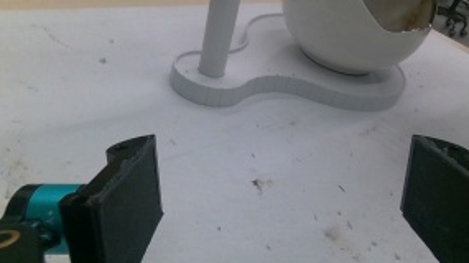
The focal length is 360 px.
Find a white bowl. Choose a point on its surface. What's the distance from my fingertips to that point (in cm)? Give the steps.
Where the fingertips would meet: at (280, 178), depth ≈ 11.4 cm
White bowl: at (338, 33), depth ≈ 28.5 cm
Ahead = object depth - fingertip depth = 28.5 - 11.4 = 17.1 cm
Right of the fingertips ≈ 6.0 cm
Down from the fingertips ≈ -10.4 cm
Straight-line distance = √(ahead² + right² + down²) = √(17.1² + 6.0² + (-10.4)²) = 20.9 cm
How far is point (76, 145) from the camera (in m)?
0.199
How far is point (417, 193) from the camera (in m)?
0.100
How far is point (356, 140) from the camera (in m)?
0.275
